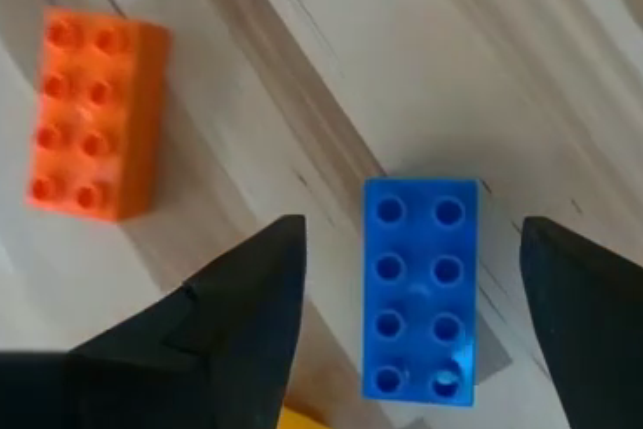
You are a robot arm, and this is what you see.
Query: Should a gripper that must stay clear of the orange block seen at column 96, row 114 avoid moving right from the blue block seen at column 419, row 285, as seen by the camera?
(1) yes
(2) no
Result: (2) no
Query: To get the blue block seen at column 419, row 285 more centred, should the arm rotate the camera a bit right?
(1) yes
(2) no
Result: (1) yes
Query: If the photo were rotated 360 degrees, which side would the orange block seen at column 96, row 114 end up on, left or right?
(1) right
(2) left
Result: (2) left
